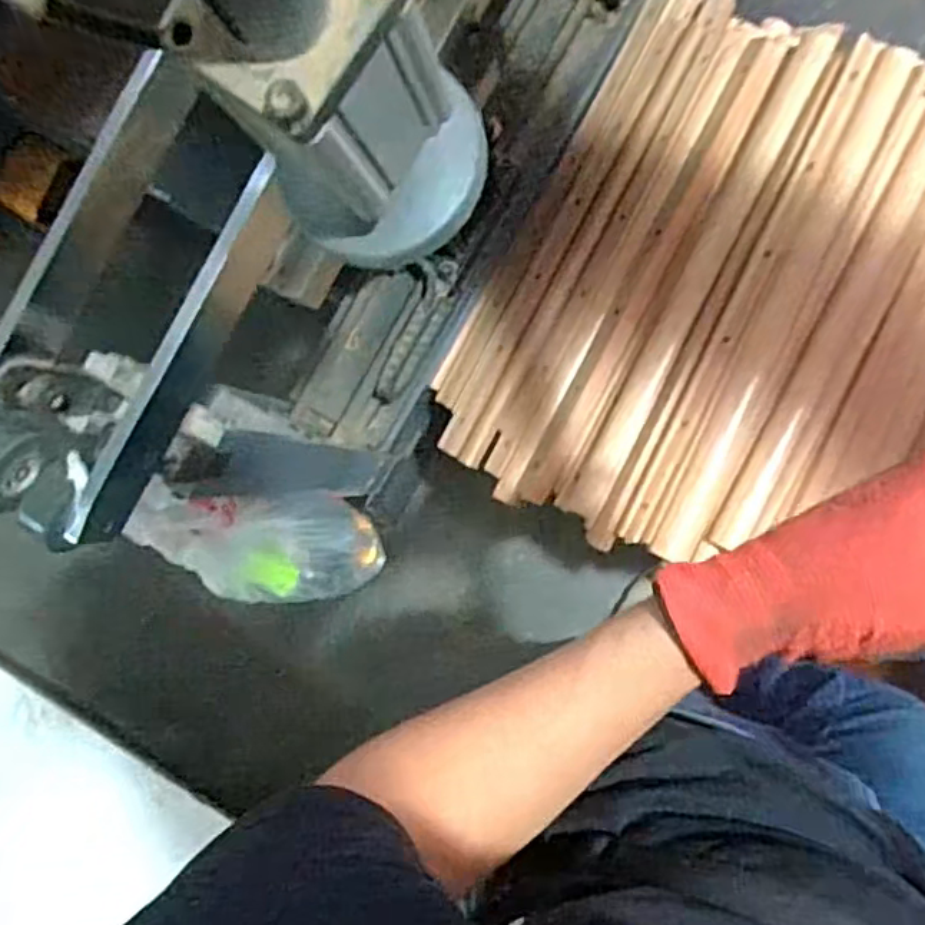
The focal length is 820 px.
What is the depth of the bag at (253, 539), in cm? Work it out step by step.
Edge pixels: (122, 533), (386, 557)
Physical size ≈ 23.3 cm
Apparent size = √((386 - 122)² + (557 - 533)²) = 265 px
Distance = focal length × physical size / apparent size = 820 × 23.3 / 265 = 72.1 cm
